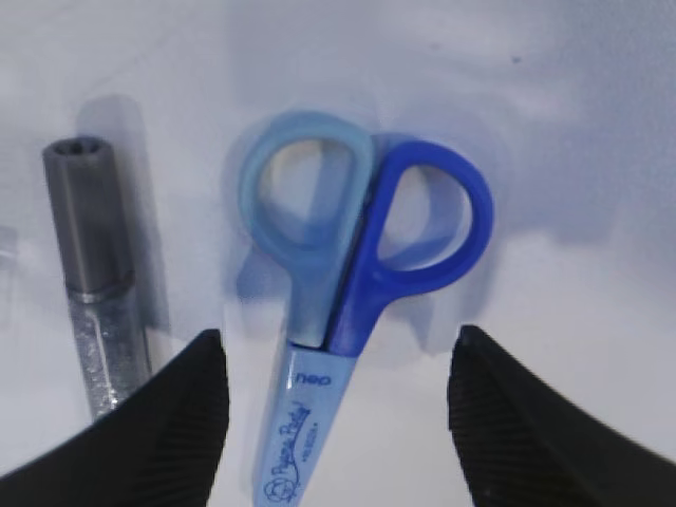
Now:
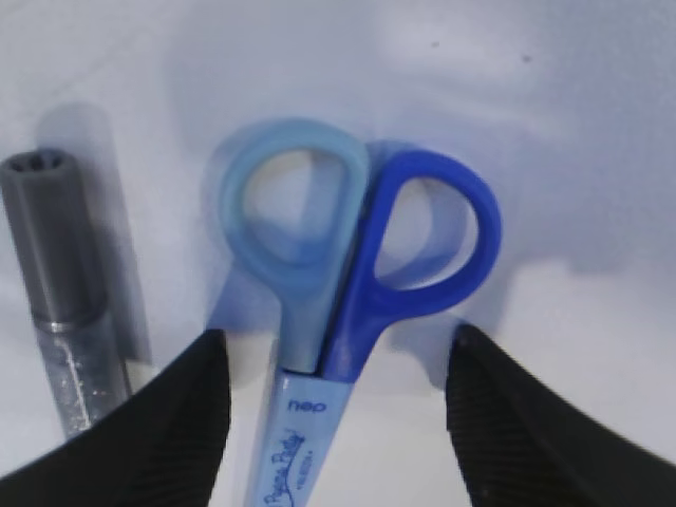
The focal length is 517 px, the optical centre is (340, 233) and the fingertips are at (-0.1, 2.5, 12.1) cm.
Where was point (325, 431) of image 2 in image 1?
[330, 404]
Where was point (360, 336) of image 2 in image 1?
[363, 313]
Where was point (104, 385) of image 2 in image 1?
[127, 353]
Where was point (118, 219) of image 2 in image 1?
[146, 201]
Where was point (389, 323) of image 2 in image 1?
[390, 301]
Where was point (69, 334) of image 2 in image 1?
[98, 305]
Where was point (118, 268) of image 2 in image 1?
[144, 247]
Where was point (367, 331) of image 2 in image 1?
[369, 308]
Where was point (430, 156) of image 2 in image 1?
[429, 146]
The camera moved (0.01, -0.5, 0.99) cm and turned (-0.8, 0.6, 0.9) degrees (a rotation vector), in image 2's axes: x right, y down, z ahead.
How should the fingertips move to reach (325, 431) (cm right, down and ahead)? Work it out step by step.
Same point in image 1: (330, 404)
Lens distortion: small
Corrected for the turn = (330, 404) rotated by (0.8, -0.6, -0.9) degrees = (327, 396)
Shift in y = 396 - 431 = -35 px
Pixels from centre = 396 - 233 = 163 px
Depth = (focal length * move down - pixels from centre * move ahead) / shift = (517 * (-0.5) - 163 * 0.99) / (-35) = (-258.5 - 161.37) / (-35) = -419.87 / (-35) = 12.0 cm
Right of the camera = (x - centre x) * depth / focal length = (325 - 340) * 12.0 / 517 = -0.3 cm
Down from the camera = (y - centre y) * depth / focal length = (431 - 233) * 12.0 / 517 = 4.6 cm
Offset = (right, down, depth) - fingertips = (-0.3, 4.6, 12.0) - (-0.1, 2.5, 12.1) = (-0.2, 2.1, -0.1) cm
If I closed now, would that point be between the fingertips? maybe
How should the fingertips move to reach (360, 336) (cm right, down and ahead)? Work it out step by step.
Same point in image 1: (363, 313)
Lens distortion: small
Corrected for the turn = (363, 313) rotated by (0.8, -0.6, -0.9) degrees = (359, 305)
Shift in y = 305 - 336 = -31 px
Pixels from centre = 305 - 233 = 72 px
Depth = (focal length * move down - pixels from centre * move ahead) / shift = (517 * (-0.5) - 72 * 0.99) / (-31) = (-258.5 - 71.28) / (-31) = -329.78 / (-31) = 10.6 cm
Right of the camera = (x - centre x) * depth / focal length = (360 - 340) * 10.6 / 517 = 0.4 cm
Down from the camera = (y - centre y) * depth / focal length = (336 - 233) * 10.6 / 517 = 2.1 cm
Offset = (right, down, depth) - fingertips = (0.4, 2.1, 10.6) - (-0.1, 2.5, 12.1) = (0.5, -0.4, -1.5) cm
If I closed now, would that point be between the fingertips? maybe
